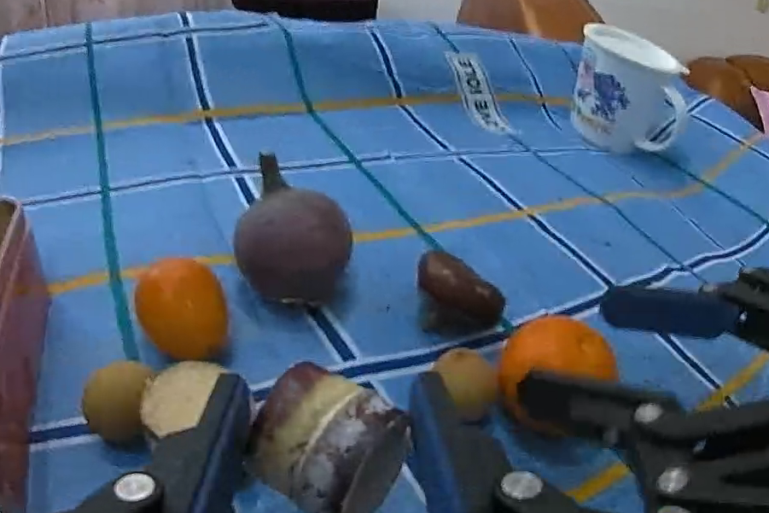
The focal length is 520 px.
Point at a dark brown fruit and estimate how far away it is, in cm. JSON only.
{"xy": [293, 244], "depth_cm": 19.9}
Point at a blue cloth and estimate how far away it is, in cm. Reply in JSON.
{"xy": [359, 109], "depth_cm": 39.2}
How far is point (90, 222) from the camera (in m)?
0.25
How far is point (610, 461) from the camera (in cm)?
16.5
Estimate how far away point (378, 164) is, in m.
0.33
